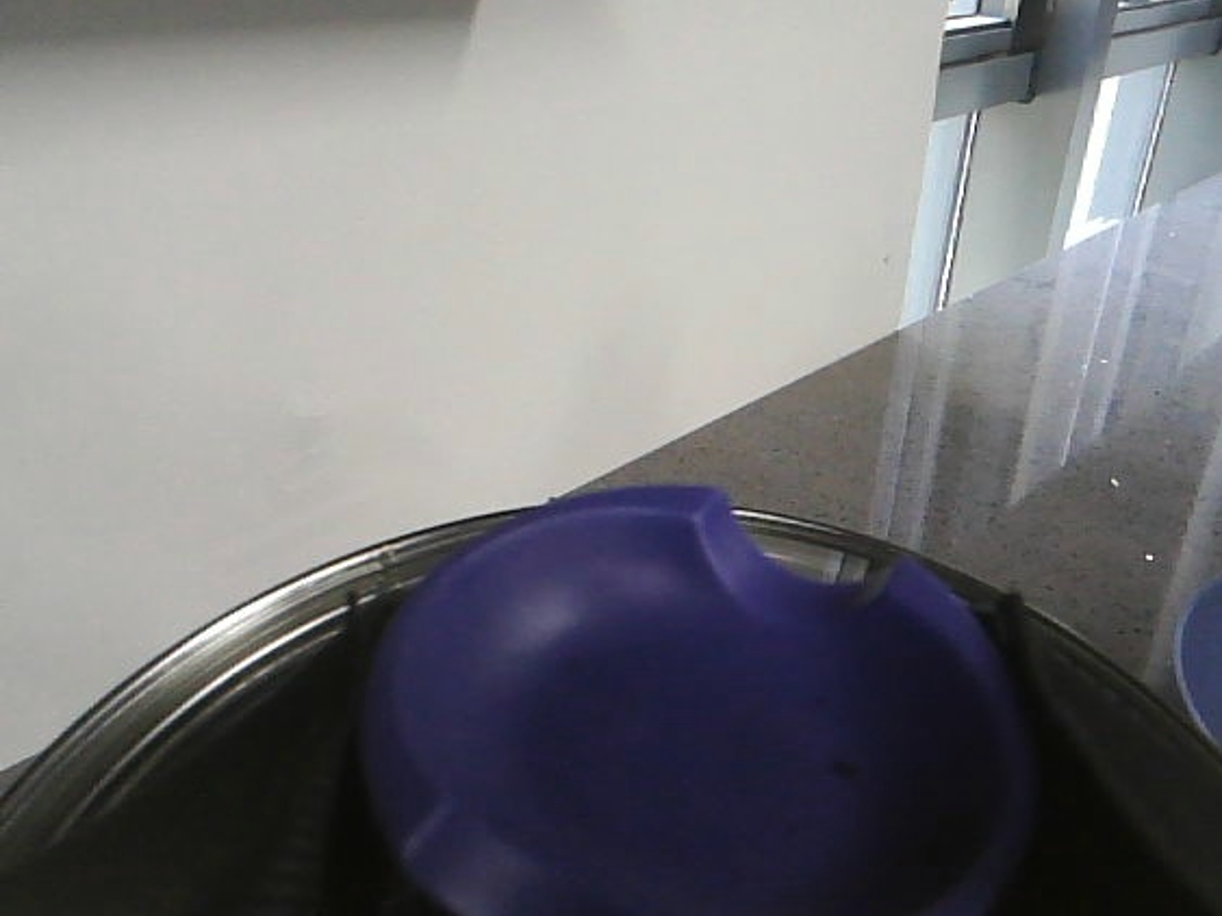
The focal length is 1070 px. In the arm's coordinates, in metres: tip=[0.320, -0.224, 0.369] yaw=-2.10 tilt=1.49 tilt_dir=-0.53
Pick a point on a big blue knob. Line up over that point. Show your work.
Big blue knob: pixel (695, 741)
Going straight down, the gripper lands at: (692, 675)
Offset right in the image ≈ 0.000 m
Offset up in the image ≈ -0.023 m
Image right, in the arm's axes = (cos(yaw), sin(yaw)) = (cos(-2.10), sin(-2.10)) = (-0.505, -0.863)
Image up, in the arm's axes = (-sin(yaw), cos(yaw)) = (0.863, -0.505)
Move = offset right · image right + offset up · image up = 0.000 · (-0.505, -0.863) + (-0.023) · (0.863, -0.505) = (-0.020, 0.012) m
New position = tip + move = (0.320, -0.224) + (-0.020, 0.012) = (0.300, -0.212) m
Length of the move = √((-0.020)² + 0.012²) = 0.023 m
Lined up before the move (within 0.02 m)? 0.023 ≥ 0.02, so no
